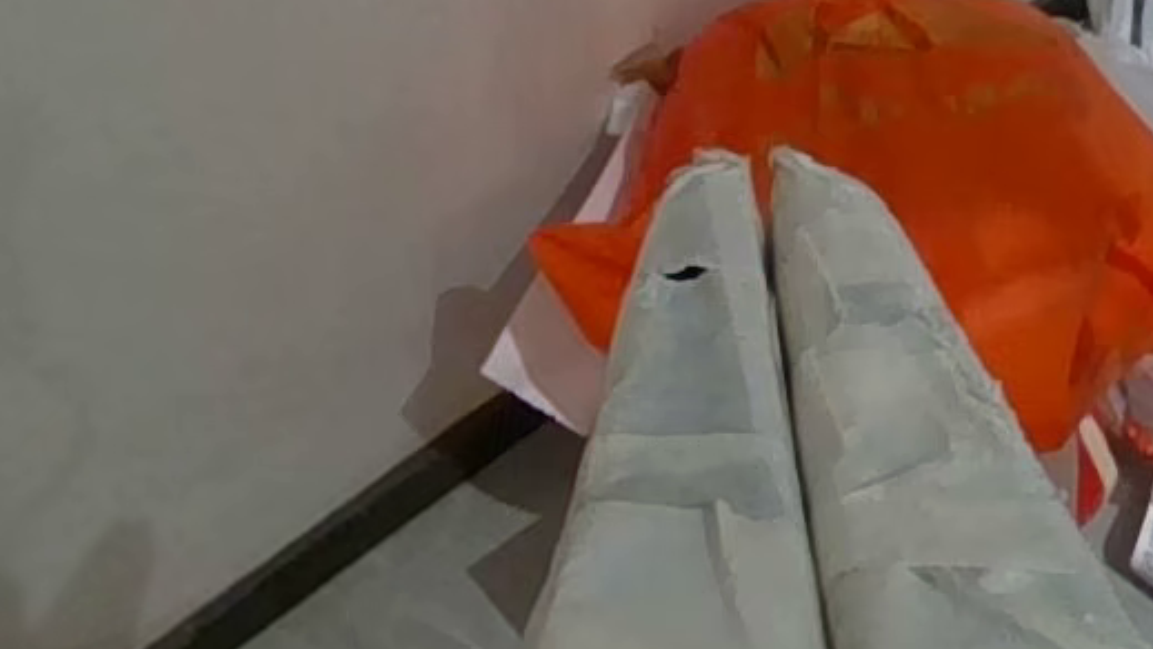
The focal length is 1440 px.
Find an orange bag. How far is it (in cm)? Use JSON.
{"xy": [931, 85], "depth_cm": 53.0}
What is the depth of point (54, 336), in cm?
48.1
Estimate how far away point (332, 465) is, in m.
0.689
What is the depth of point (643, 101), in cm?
59.3
